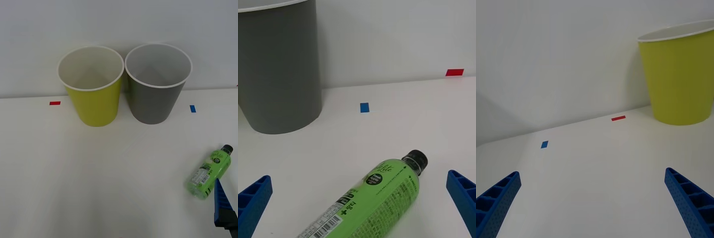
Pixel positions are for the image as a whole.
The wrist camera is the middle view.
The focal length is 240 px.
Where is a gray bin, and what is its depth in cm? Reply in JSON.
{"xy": [272, 69], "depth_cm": 37.8}
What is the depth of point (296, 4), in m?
0.343
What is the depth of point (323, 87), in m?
0.614
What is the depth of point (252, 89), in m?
0.395
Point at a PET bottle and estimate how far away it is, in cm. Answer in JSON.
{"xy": [361, 220], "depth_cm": 23.9}
